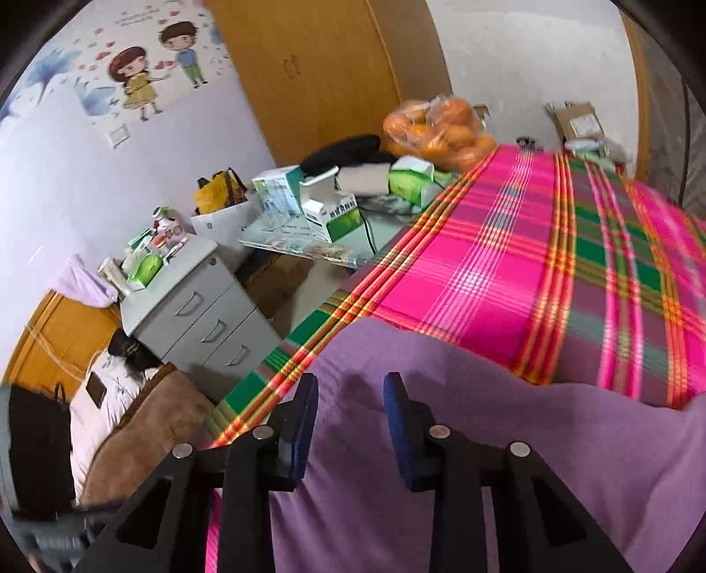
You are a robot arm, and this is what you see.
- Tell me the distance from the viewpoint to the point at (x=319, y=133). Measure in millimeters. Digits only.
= 964
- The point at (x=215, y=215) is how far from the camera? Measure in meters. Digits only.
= 0.910
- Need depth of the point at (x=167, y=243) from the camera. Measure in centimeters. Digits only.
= 81.8
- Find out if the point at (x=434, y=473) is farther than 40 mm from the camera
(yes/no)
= Yes.
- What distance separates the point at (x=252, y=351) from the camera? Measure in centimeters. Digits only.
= 100.3
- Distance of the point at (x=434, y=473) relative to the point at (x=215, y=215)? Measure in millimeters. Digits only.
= 1087
